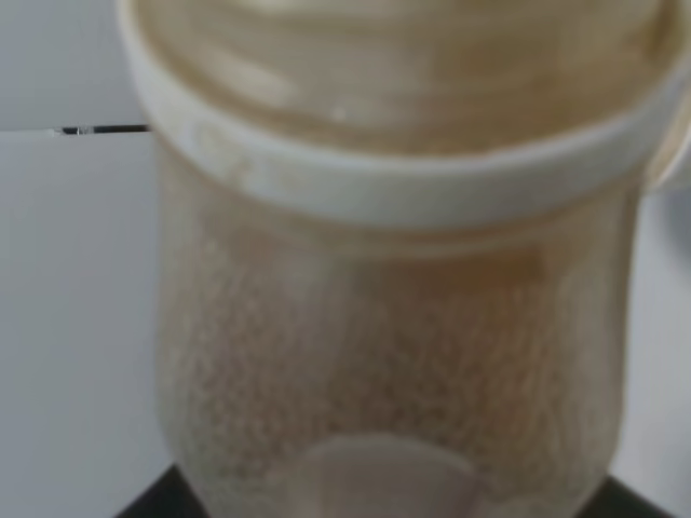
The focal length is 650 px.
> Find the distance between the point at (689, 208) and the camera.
The range from the camera to the point at (689, 208) is 254 millimeters.
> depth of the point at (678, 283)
The point at (678, 283) is at a depth of 251 millimeters.
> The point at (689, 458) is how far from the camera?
The camera sees the point at (689, 458) at a depth of 230 millimeters.
